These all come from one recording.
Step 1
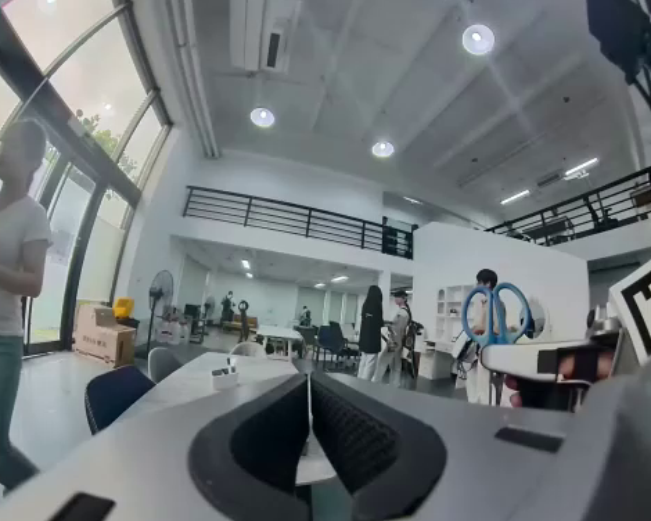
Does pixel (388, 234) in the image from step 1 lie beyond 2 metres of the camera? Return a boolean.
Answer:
True
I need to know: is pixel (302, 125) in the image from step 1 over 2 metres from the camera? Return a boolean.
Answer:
True
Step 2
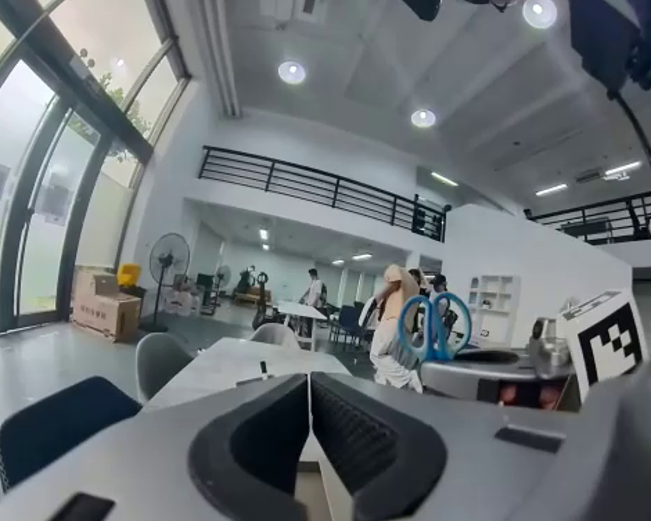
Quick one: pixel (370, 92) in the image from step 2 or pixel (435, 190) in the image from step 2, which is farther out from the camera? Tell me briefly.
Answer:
That's pixel (435, 190) in the image from step 2.
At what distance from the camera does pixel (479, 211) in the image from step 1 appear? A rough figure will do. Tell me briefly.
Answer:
Close to 6.3 metres.
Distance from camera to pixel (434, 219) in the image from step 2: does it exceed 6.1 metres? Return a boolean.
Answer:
False
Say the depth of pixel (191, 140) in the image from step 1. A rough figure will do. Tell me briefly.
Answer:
Roughly 3.6 metres from the viewpoint.
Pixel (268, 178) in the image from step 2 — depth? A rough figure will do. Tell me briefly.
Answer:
Somewhere near 3.9 metres.
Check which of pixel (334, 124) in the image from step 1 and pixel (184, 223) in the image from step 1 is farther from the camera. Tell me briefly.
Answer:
That's pixel (334, 124) in the image from step 1.
